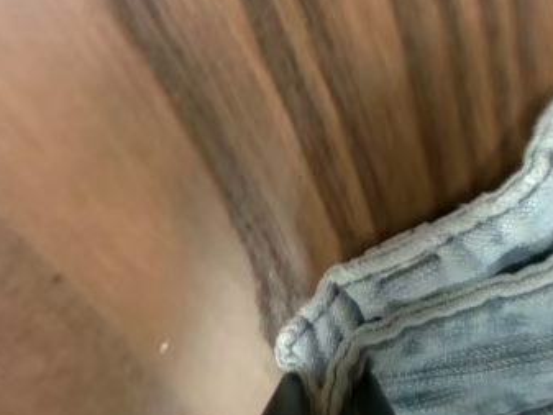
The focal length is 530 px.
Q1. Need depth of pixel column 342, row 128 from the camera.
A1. About 8.8 centimetres.

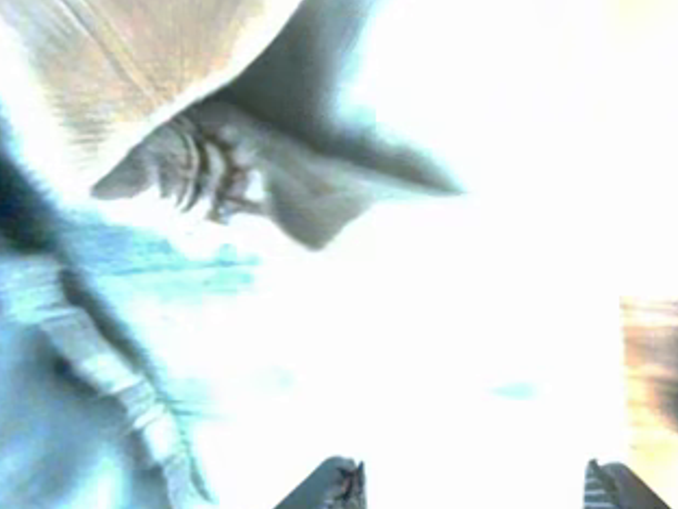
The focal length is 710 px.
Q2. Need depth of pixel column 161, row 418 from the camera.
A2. About 18.1 centimetres.

